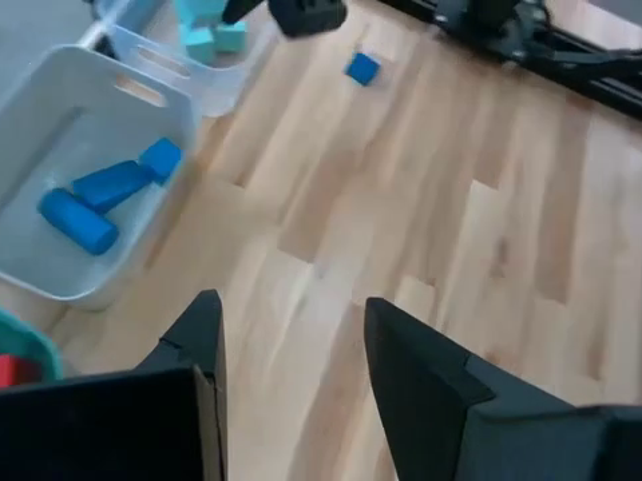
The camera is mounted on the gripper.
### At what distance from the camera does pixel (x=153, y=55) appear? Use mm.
~394 millimeters

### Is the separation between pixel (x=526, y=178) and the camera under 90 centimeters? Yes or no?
yes

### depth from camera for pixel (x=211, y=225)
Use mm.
~404 millimeters

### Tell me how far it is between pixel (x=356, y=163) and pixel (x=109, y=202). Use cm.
~24.9 centimeters

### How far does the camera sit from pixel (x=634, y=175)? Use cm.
~56.0 centimeters

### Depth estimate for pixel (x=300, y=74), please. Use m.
~0.494 meters

